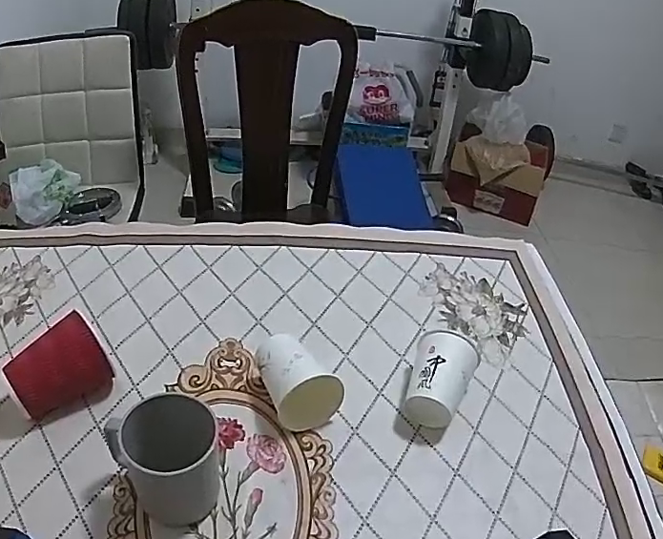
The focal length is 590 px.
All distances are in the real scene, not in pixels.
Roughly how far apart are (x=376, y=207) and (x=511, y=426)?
1.320 meters

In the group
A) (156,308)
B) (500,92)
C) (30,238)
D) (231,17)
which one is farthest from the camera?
(500,92)

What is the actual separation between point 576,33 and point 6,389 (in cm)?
267.5

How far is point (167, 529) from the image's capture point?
48.7 cm

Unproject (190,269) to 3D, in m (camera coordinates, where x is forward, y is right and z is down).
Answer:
(0.783, -0.190, -0.002)

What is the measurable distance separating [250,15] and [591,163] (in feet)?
7.260

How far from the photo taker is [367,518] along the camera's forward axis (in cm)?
52.3

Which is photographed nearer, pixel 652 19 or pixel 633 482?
pixel 633 482

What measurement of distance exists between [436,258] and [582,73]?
7.216 ft

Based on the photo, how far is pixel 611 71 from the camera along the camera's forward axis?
254.2 centimetres

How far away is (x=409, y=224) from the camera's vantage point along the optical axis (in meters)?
1.864

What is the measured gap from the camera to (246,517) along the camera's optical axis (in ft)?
1.666

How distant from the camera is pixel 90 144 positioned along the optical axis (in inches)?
58.15

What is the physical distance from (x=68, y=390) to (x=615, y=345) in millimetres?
1827

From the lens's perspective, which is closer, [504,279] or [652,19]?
[504,279]

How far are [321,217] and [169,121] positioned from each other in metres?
1.285

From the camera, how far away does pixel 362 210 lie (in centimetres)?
186.2

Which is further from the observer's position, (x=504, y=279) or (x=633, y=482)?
(x=504, y=279)

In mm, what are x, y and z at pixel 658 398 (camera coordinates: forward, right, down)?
(1102, 708, 246)

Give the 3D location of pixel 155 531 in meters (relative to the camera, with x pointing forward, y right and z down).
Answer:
(0.484, -0.161, 0.238)

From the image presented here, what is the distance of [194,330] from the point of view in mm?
693

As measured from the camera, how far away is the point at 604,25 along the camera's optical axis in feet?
7.821

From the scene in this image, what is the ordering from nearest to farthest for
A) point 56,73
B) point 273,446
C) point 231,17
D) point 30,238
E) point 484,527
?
point 484,527 < point 273,446 < point 30,238 < point 231,17 < point 56,73
